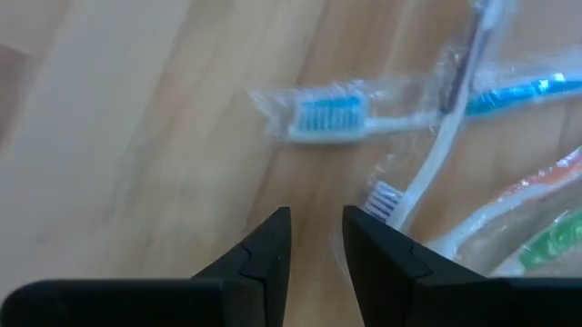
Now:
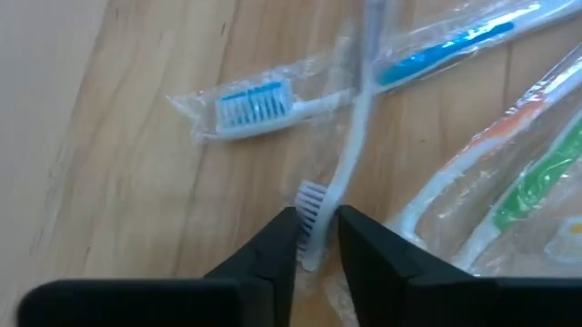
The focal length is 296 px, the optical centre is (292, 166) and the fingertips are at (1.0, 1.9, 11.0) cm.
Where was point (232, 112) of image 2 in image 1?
[309, 117]
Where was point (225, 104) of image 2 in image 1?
[305, 108]
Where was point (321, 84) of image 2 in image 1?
[399, 105]
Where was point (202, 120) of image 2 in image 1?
[277, 120]
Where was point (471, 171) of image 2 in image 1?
[514, 210]
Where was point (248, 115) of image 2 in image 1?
[324, 123]
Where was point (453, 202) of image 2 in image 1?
[491, 235]
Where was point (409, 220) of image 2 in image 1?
[451, 243]
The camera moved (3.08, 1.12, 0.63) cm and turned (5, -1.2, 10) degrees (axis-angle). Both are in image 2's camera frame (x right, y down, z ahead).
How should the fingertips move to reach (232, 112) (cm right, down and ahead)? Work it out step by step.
Match in image 1: (309, 117)
Lens distortion: small
Without the rotation = (309, 117) rotated by (-5, 1.2, -10) degrees = (309, 140)
Disparity in x = 309 - 232 = 77 px
Pixels from centre = 309 - 292 = 17 px
Depth = (focal length × move right - pixels from centre × move ahead) / disparity = (296 × 3.08 - 17 × 0.63) / 77 = (911.68 - 10.71) / 77 = 900.97 / 77 = 11.7 cm
Right of the camera = (x - centre x) × depth / focal length = (232 - 292) × 11.7 / 296 = -2.4 cm
Down from the camera = (y - centre y) × depth / focal length = (112 - 166) × 11.7 / 296 = -2.1 cm
From the fingertips = (right, down, depth) - fingertips = (-2.4, -2.1, 11.7) - (1.0, 1.9, 11.0) = (-3.4, -4.0, 0.7) cm
Between the fingers? no
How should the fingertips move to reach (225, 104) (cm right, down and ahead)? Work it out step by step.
Match in image 1: (305, 108)
Lens distortion: small
Without the rotation = (305, 108) rotated by (-5, 1.2, -10) degrees = (303, 132)
Disparity in x = 303 - 225 = 78 px
Pixels from centre = 303 - 292 = 11 px
Depth = (focal length × move right - pixels from centre × move ahead) / disparity = (296 × 3.08 - 11 × 0.63) / 78 = (911.68 - 6.93) / 78 = 904.75 / 78 = 11.6 cm
Right of the camera = (x - centre x) × depth / focal length = (225 - 292) × 11.6 / 296 = -2.6 cm
Down from the camera = (y - centre y) × depth / focal length = (104 - 166) × 11.6 / 296 = -2.4 cm
From the fingertips = (right, down, depth) - fingertips = (-2.6, -2.4, 11.6) - (1.0, 1.9, 11.0) = (-3.6, -4.3, 0.6) cm
Between the fingers? no
